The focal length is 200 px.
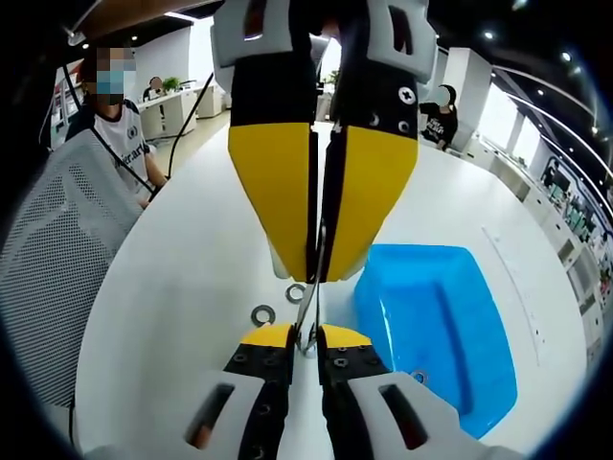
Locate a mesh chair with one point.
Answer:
[67,249]

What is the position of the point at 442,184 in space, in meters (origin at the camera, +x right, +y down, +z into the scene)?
(0.303, -0.113, 0.376)

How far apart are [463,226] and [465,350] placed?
0.225 metres

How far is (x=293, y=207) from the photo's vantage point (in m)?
0.051

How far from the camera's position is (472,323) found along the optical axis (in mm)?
127

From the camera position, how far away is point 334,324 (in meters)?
0.151

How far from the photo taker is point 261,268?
18.1cm

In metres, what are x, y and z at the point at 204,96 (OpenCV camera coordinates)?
(-1.943, -2.575, 2.757)

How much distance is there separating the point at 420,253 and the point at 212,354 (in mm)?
183

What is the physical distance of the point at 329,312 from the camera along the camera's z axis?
158 mm

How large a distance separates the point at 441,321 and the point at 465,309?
0.093ft

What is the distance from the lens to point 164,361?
0.103 metres

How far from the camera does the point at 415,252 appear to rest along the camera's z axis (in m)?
0.148

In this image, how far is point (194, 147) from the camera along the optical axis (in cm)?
211.2

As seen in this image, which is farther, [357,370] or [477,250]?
[477,250]

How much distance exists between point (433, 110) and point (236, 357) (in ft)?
7.327

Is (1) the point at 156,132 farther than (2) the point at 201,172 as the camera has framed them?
Yes
